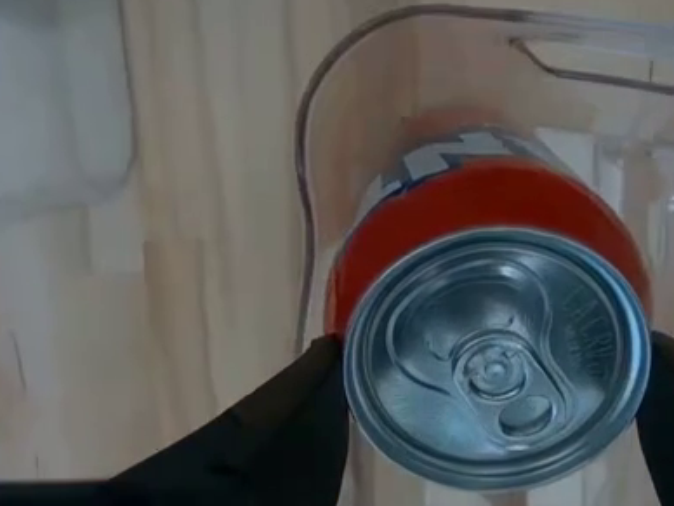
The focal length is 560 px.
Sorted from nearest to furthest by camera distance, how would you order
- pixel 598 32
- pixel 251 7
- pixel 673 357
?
1. pixel 673 357
2. pixel 598 32
3. pixel 251 7

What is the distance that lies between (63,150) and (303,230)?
10.6cm

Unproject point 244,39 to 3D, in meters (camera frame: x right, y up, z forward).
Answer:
(-0.036, 0.086, 0.237)

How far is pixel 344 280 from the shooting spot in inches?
4.03

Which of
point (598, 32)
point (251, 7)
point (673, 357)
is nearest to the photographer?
point (673, 357)

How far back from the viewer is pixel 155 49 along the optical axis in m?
0.24

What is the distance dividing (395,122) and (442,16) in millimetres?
45

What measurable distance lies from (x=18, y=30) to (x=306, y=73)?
0.390 feet

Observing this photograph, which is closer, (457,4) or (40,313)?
(457,4)

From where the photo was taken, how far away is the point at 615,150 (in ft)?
0.71

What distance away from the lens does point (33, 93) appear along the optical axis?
255mm

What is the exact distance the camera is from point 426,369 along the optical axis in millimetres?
99

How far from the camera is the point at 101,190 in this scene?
0.26m

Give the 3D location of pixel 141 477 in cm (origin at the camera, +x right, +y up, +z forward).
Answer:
(-2.0, -2.4, 6.3)

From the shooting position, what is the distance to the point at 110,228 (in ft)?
0.85

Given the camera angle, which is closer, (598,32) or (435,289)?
(435,289)

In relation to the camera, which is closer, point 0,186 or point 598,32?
point 598,32

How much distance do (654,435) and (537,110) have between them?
0.17 m

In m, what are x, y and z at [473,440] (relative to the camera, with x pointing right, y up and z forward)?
(0.025, -0.034, 0.100)

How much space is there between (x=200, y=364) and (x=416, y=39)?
16.6 cm

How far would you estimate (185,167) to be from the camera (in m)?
0.25

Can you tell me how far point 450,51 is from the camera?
22.2cm
